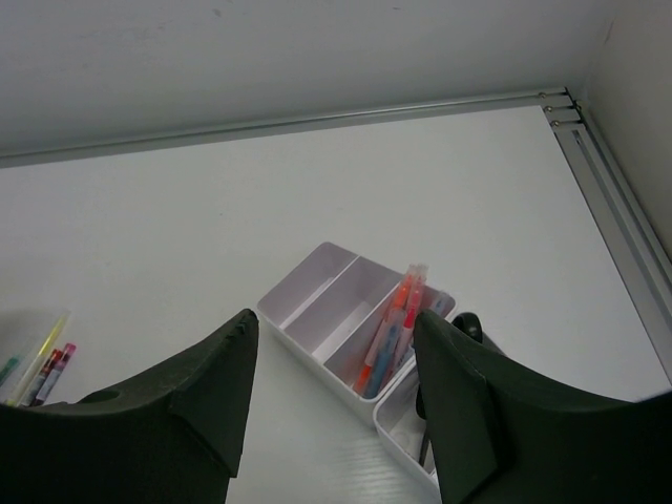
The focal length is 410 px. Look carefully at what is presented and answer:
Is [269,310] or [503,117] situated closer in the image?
[269,310]

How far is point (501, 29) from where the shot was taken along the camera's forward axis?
54.2 centimetres

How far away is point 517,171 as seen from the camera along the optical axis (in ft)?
1.64

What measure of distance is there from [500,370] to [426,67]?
578 millimetres

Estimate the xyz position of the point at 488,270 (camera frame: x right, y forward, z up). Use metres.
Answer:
(0.156, 0.437, -0.016)

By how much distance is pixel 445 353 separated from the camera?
105mm

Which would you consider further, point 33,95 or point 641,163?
point 33,95

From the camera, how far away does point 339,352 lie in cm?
29.5

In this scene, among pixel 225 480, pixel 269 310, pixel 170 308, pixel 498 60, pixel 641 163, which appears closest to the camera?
pixel 225 480

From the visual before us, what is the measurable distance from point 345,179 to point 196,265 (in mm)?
208

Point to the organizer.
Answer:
(310, 289)

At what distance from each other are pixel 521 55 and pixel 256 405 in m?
0.57

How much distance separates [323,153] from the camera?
54.7cm

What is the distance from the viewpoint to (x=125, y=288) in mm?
468

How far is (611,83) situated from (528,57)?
0.370 ft

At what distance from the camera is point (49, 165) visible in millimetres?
591

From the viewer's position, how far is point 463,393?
3.61 inches

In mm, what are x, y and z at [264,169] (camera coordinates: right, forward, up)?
(-101, 543, 112)
